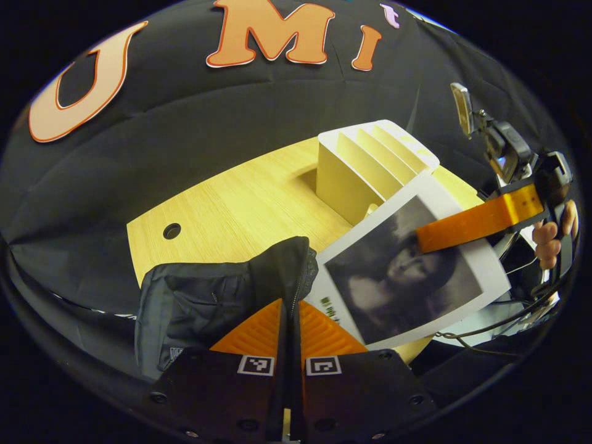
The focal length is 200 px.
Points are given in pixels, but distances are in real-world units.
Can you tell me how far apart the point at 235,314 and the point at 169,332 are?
124 mm

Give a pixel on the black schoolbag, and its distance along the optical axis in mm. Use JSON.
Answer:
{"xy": [211, 296], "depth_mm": 298}

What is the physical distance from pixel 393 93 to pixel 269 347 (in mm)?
1025

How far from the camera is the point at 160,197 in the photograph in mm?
491

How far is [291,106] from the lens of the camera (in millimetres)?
542

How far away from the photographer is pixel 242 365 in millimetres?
58

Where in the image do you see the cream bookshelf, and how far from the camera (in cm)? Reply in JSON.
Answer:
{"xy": [372, 166], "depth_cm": 43.0}

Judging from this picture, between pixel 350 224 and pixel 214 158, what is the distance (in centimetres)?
44.6

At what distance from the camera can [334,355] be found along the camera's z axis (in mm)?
72

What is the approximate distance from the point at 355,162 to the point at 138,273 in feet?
2.11

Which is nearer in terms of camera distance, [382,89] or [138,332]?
[138,332]

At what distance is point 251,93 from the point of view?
1.373ft

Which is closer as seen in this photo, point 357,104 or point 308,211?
point 308,211

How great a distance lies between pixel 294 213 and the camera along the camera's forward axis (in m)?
0.51

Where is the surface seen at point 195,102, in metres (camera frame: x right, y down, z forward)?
(-0.233, -0.329, 0.342)

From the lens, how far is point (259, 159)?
661 millimetres

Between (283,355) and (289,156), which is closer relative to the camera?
(283,355)

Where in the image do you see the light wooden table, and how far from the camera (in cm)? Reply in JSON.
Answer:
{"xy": [236, 204], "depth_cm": 52.0}

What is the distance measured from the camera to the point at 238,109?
1.449 ft

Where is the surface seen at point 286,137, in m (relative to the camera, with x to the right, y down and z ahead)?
(-0.031, -0.348, 0.656)
